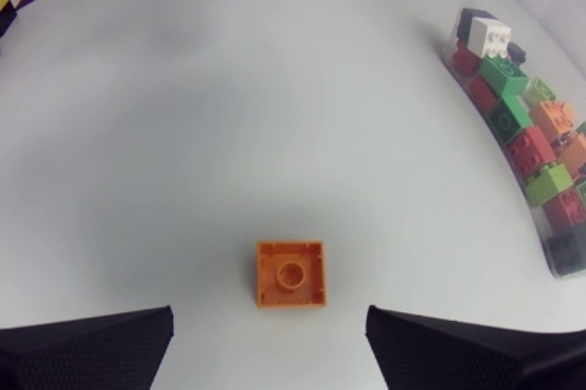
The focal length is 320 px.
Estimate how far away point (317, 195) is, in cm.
18.5
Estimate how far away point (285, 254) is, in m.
0.157
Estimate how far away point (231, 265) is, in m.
0.169
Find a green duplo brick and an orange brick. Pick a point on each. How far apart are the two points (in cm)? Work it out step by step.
Green duplo brick: pixel (510, 120), depth: about 18.4 cm
Orange brick: pixel (290, 286), depth: about 14.4 cm
Difference across the image: about 21.1 cm
Depth difference = 18.4 - 14.4 = 4.0 cm
Total distance = sqrt(difference across the image^2 + depth difference^2) = sqrt(21.1^2 + 4.0^2) = 21.5 cm
